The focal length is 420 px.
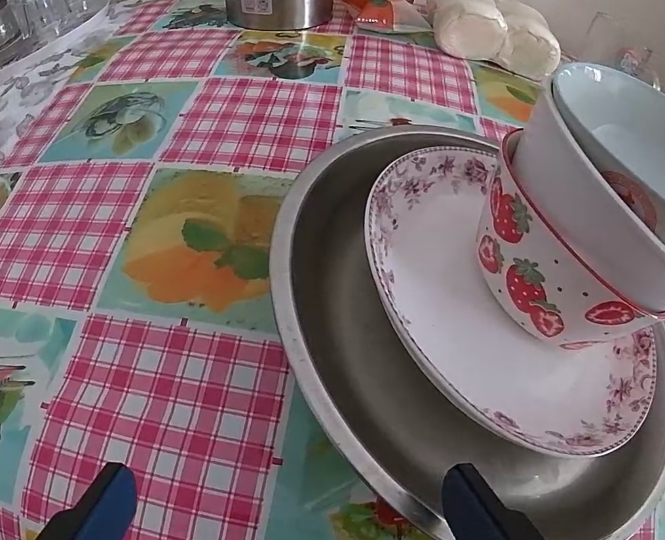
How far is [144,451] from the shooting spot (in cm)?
16.9

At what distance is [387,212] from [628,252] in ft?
0.369

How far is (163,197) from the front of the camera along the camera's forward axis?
0.263 metres

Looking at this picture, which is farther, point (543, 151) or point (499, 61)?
point (499, 61)

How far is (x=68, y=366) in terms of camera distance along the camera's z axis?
19.1 centimetres

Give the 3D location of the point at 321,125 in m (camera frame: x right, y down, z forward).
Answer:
(-0.006, -0.114, 0.315)

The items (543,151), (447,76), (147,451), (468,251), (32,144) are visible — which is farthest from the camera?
(447,76)

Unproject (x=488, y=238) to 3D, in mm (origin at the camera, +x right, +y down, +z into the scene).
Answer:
(72, -17, 184)

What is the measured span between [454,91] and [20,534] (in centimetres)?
47.2

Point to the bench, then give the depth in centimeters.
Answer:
[167,363], 20.0 centimeters

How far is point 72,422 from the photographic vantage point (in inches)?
6.76

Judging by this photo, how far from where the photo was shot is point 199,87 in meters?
0.342

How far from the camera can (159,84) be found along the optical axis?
34.5 centimetres

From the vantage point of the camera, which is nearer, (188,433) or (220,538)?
(220,538)

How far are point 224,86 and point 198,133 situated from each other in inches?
2.79

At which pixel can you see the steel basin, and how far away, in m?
(357, 363), 0.163 m

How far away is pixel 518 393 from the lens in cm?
16.8

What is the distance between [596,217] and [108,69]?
0.447 meters

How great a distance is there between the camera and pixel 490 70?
1.328ft
